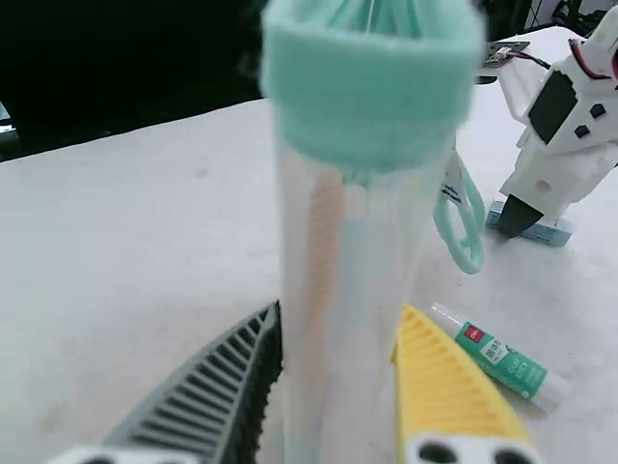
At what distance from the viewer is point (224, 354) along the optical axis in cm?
10.8

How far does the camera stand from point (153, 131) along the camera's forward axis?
429mm

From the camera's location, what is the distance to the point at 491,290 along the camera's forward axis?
283 mm

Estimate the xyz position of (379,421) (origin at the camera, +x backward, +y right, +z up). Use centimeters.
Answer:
(-22.5, 3.6, -9.7)

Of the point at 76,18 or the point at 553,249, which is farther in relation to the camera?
the point at 76,18

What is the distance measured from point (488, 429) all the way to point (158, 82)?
62.1 centimetres

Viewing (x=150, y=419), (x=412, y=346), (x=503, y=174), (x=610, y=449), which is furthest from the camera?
(x=503, y=174)

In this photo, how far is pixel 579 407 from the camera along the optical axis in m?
0.227

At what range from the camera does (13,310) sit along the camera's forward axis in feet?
0.922

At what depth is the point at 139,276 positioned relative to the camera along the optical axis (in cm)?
30.0

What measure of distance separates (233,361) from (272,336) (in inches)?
0.73

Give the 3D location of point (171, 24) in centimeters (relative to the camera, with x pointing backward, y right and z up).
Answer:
(-55.5, -17.5, 26.2)

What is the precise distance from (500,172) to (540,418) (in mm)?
210

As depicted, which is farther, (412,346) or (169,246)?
(169,246)

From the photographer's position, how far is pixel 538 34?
568mm

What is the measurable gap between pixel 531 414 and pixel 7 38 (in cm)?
61.4

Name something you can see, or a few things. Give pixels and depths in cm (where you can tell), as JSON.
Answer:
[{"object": "pouch", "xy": [348, 223]}, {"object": "glue stick", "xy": [498, 363], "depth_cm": 22.9}]

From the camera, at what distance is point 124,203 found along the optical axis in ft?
1.167
